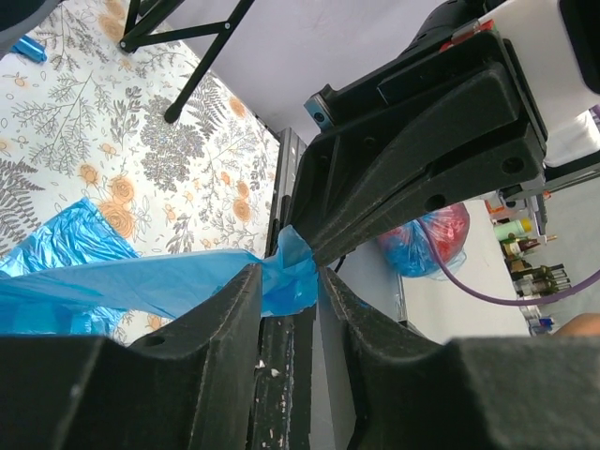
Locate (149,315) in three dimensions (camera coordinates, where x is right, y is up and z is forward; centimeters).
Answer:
(-15.3, -9.3, 39.1)

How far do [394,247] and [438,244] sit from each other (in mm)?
107

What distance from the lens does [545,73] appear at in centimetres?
14.1

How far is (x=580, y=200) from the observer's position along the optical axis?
7.833 feet

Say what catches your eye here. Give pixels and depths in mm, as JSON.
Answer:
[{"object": "bag", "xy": [286, 276], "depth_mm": 161}]

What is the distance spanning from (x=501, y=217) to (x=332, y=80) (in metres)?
2.415

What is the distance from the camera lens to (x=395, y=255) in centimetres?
96.1

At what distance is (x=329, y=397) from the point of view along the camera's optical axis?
9.2 cm

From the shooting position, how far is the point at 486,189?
155mm

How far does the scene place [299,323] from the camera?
610 millimetres

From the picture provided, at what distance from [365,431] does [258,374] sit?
1.532 ft

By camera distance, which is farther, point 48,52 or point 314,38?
point 314,38

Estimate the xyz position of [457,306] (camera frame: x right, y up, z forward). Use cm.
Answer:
(104.4, -49.3, 232.3)

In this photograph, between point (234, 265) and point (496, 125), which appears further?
point (234, 265)

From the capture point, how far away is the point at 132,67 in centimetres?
49.5

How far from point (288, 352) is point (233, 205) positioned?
0.788ft

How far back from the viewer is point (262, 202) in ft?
2.107

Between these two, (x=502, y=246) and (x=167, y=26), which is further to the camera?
(x=502, y=246)
